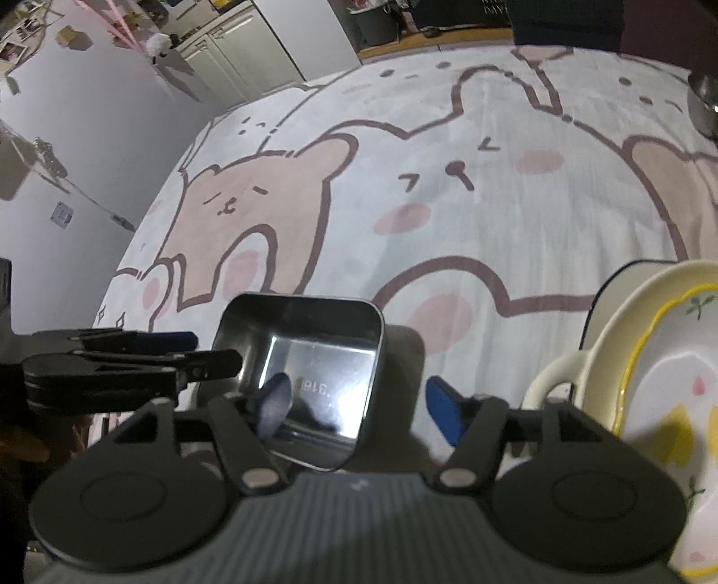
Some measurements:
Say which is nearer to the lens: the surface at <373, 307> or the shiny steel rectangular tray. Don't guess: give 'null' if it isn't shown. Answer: The surface at <373, 307> is nearer.
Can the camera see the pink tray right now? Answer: no
